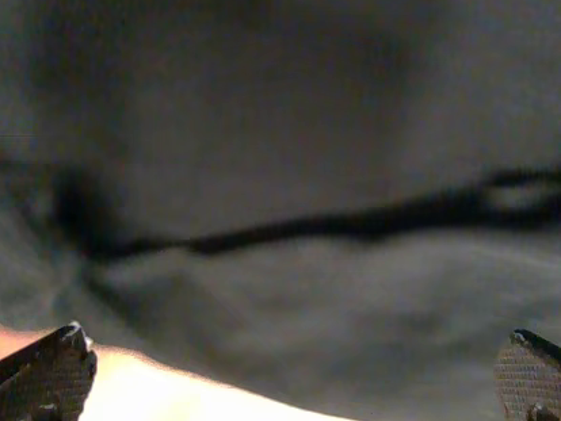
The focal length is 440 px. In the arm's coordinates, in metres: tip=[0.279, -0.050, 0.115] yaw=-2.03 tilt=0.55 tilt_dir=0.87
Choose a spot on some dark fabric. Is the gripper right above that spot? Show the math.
Dark fabric: pixel (315, 163)
Going straight down, the gripper lands at: (437, 197)
Error right in the picture ≈ -0.062 m
Error up in the picture ≈ 0.008 m
Picture right, in the arm's axes = (cos(yaw), sin(yaw)) = (cos(-2.03), sin(-2.03)) = (-0.443, -0.896)
Picture up, in the arm's axes = (-sin(yaw), cos(yaw)) = (0.896, -0.443)
Move = error right × picture right + error up × picture up = -0.062 × (-0.443, -0.896) + 0.008 × (0.896, -0.443) = (0.035, 0.052) m
Target = tip + move = (0.279, -0.050) + (0.035, 0.052) = (0.314, 0.002) m
Distance to move = √(0.035² + 0.052²) = 0.063 m
Lined up (within 0.02 m)? 0.063 ≥ 0.02, so no
